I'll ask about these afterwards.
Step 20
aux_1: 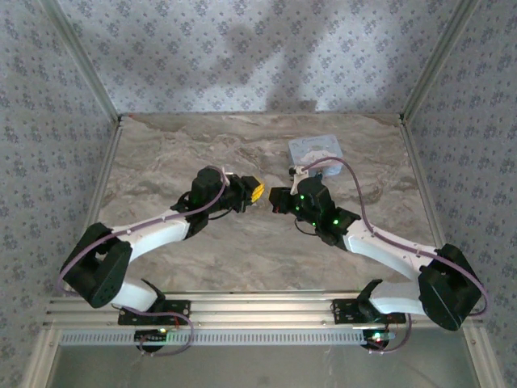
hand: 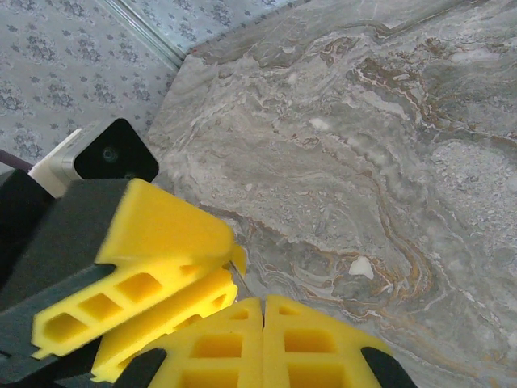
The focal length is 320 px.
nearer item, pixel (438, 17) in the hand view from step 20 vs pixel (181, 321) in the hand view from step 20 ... pixel (181, 321) in the hand view from step 20
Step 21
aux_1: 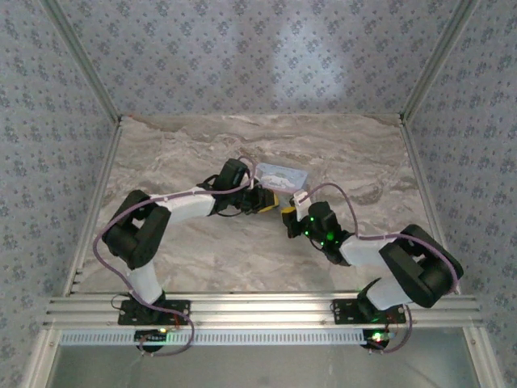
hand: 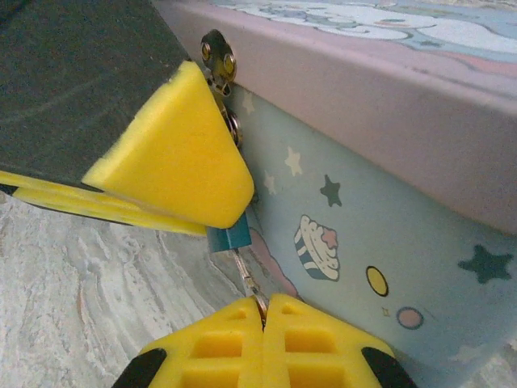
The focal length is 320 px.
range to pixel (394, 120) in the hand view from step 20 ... 12.2 in
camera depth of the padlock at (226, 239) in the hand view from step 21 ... 3.7 in
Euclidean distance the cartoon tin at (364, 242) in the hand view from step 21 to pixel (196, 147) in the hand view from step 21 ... 1.6 in
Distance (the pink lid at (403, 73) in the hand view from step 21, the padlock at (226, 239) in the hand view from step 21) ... 2.6 in
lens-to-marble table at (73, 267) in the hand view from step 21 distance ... 7.8 in
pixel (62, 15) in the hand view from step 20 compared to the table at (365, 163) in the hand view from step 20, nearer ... the table at (365, 163) in the hand view from step 20
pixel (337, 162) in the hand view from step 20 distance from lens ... 13.0 in
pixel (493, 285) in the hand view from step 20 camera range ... 8.1 in
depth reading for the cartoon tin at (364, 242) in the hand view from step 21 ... 2.5 in
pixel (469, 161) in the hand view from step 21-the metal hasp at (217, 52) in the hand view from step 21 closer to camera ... pixel (469, 161) in the hand view from step 21
